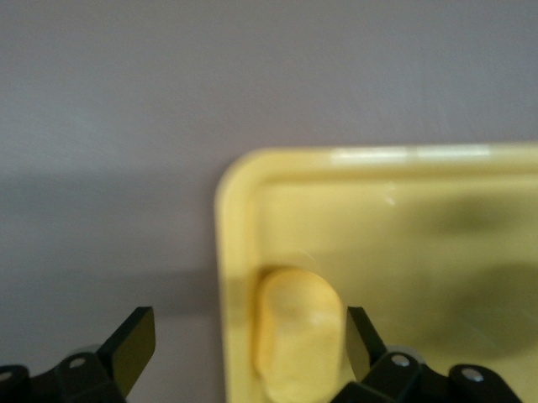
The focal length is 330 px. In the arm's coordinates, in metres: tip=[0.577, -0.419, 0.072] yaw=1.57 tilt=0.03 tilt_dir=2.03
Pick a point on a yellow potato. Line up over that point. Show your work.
Yellow potato: at (296, 337)
Going straight down, the gripper lands at: (254, 284)
Error right in the picture ≈ 0.027 m
Error up in the picture ≈ -0.031 m
Picture right, in the arm's axes = (cos(yaw), sin(yaw)) = (cos(1.57), sin(1.57)) = (0.001, 1.000)
Picture up, in the arm's axes = (-sin(yaw), cos(yaw)) = (-1.000, 0.001)
Move = error right · picture right + error up · picture up = 0.027 · (0.001, 1.000) + (-0.031) · (-1.000, 0.001) = (0.031, 0.027) m
Target = tip + move = (0.577, -0.419) + (0.031, 0.027) = (0.608, -0.392) m
Distance to move = √(0.031² + 0.027²) = 0.041 m
Lined up already (within 0.02 m)? 0.041 ≥ 0.02, so no
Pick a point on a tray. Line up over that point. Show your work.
Tray: at (229, 197)
Going straight down, the gripper lands at: (254, 284)
Error right in the picture ≈ -0.015 m
Error up in the picture ≈ 0.063 m
Picture right, in the arm's axes = (cos(yaw), sin(yaw)) = (cos(1.57), sin(1.57)) = (0.001, 1.000)
Picture up, in the arm's axes = (-sin(yaw), cos(yaw)) = (-1.000, 0.001)
Move = error right · picture right + error up · picture up = -0.015 · (0.001, 1.000) + 0.063 · (-1.000, 0.001) = (-0.063, -0.015) m
Target = tip + move = (0.577, -0.419) + (-0.063, -0.015) = (0.514, -0.434) m
Distance to move = √((-0.063)² + (-0.015)²) = 0.065 m
Lined up already (within 0.02 m)? 0.065 ≥ 0.02, so no
